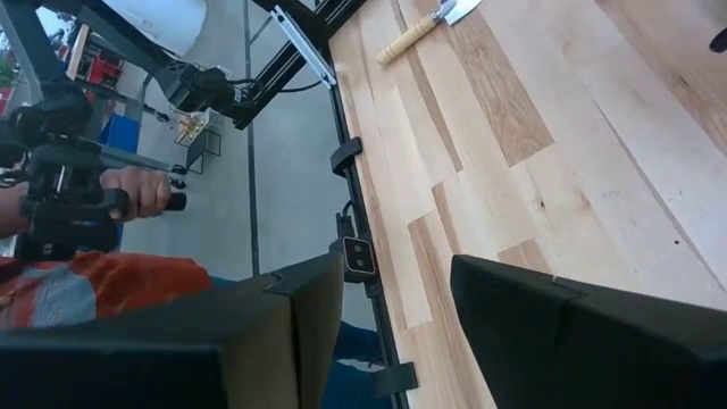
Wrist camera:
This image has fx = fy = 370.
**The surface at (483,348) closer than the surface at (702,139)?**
yep

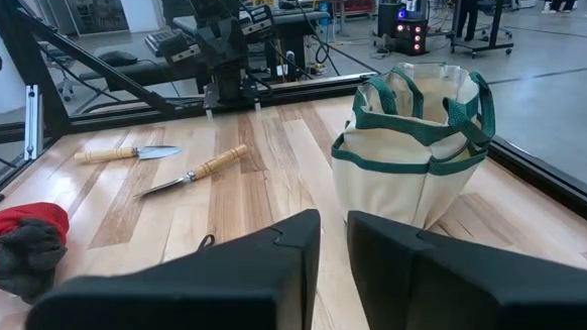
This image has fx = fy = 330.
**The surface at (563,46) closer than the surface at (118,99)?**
nope

